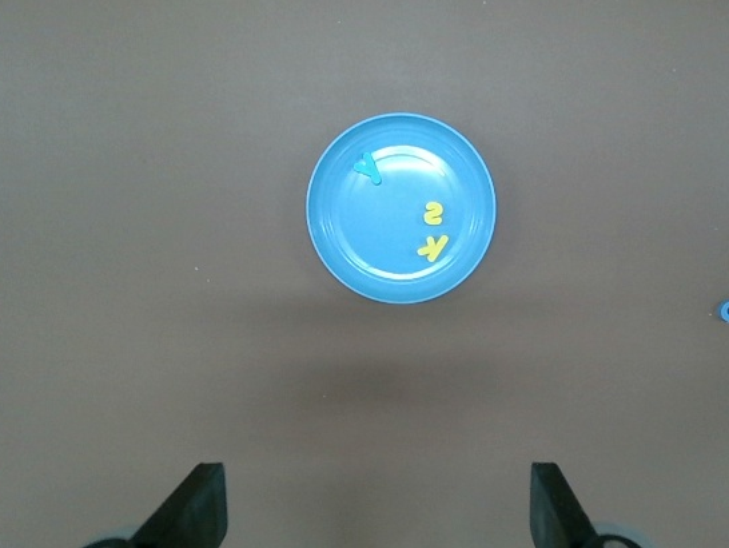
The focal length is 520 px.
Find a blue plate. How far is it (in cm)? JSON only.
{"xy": [401, 191], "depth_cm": 55.3}
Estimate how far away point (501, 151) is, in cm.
55.4
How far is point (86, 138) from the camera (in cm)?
53.8
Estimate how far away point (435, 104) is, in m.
0.54
